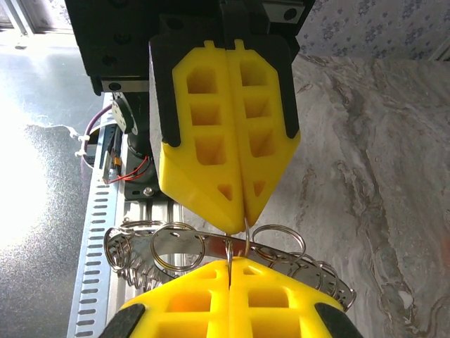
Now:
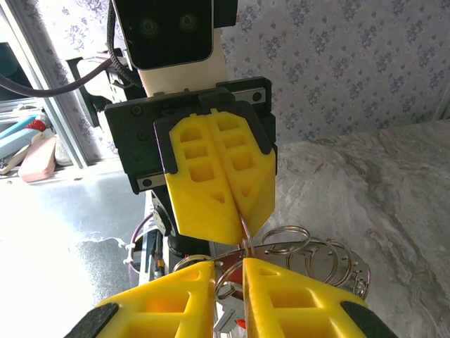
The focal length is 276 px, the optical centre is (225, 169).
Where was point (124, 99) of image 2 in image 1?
out of view
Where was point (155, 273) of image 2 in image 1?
[111, 171]
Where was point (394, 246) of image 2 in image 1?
[356, 180]
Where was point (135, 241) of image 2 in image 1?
[90, 134]
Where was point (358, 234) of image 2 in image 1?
[327, 163]
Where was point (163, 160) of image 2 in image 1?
moved
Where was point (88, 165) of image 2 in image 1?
[34, 32]
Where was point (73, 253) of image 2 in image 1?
[15, 136]
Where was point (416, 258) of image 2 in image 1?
[373, 193]
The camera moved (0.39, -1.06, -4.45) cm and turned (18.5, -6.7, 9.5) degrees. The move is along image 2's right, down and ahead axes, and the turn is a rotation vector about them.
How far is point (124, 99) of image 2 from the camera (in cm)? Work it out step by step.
Match in image 1: out of view, so can't triangulate
Depth ≈ 25.7 cm
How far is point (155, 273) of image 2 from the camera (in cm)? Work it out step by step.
Match in image 1: (111, 171)
Lens distortion: small
Corrected for the turn = (111, 171) rotated by (-18.5, 6.7, -9.5) degrees = (151, 278)
Shift in y = 278 − 273 = 5 px, too small to triangulate
Depth ≈ 44.4 cm
